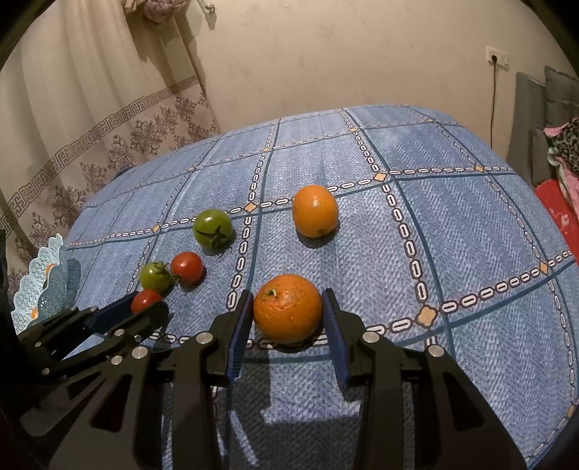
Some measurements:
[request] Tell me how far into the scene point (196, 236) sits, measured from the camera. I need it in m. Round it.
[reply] Close to 0.17 meters.
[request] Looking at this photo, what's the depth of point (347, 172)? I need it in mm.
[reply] Depth: 206 millimeters.
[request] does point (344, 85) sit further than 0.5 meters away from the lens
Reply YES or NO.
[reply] YES
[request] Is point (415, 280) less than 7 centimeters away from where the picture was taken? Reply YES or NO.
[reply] NO
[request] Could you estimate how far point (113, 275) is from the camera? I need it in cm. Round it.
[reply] 20 centimeters.
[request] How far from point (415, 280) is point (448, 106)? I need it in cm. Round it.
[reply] Around 115 centimeters, point to point.
